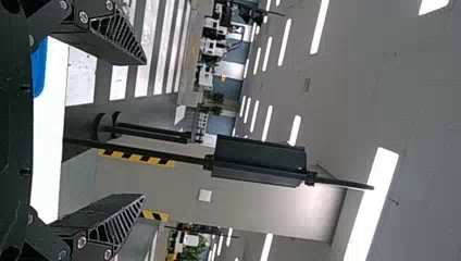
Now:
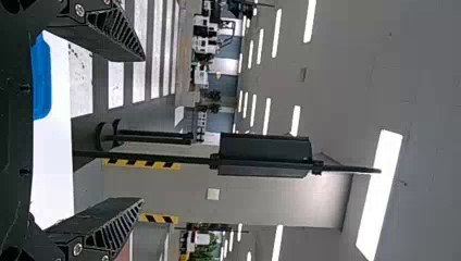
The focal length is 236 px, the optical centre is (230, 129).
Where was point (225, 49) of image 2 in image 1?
[233, 53]
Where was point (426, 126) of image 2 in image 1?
[423, 148]
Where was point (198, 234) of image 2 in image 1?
[187, 235]
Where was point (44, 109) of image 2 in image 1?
[37, 87]
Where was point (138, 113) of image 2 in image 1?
[138, 108]
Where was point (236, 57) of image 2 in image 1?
[243, 61]
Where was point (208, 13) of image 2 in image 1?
[218, 16]
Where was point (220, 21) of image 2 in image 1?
[230, 25]
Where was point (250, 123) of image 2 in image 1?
[250, 128]
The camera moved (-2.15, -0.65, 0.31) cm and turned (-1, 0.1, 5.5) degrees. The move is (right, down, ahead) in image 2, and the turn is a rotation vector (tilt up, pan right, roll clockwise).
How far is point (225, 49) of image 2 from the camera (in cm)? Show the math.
Same point in image 1: (233, 53)
Lens distortion: small
Corrected for the turn = (233, 53) rotated by (1, -0.1, -5.5) degrees = (225, 49)
Shift in x = 225 − 225 = 0 px, too small to triangulate
Depth ≈ 1009.4 cm
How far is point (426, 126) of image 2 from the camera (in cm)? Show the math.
Same point in image 1: (423, 148)
Lens distortion: small
Corrected for the turn = (423, 148) rotated by (1, -0.1, -5.5) degrees = (423, 125)
Shift in x = 423 − 426 = -3 px, too small to triangulate
Depth ≈ 169.9 cm
